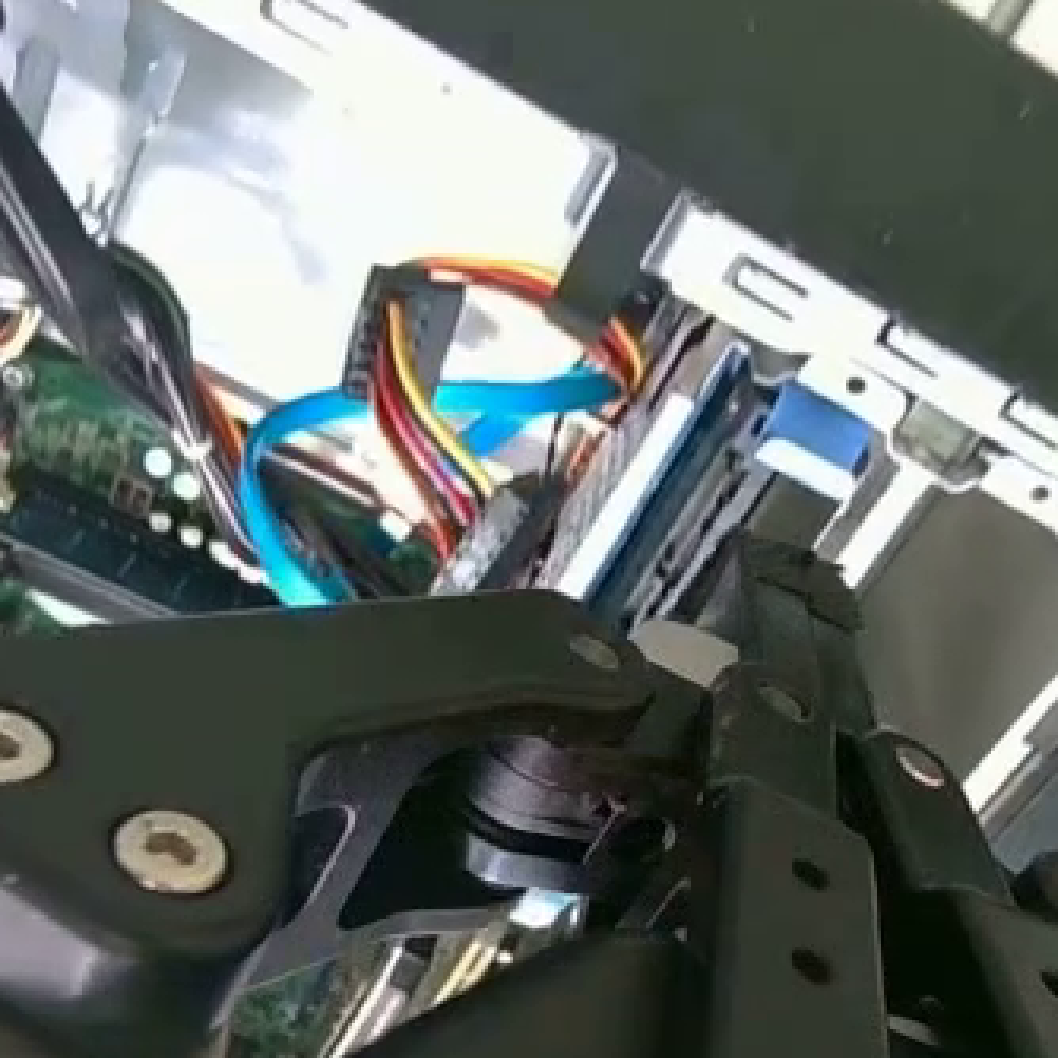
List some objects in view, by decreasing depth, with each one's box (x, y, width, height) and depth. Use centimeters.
1. green circuit board: [13, 358, 196, 168], 35.1 cm
2. blue flat cable: [238, 371, 380, 237], 24.3 cm

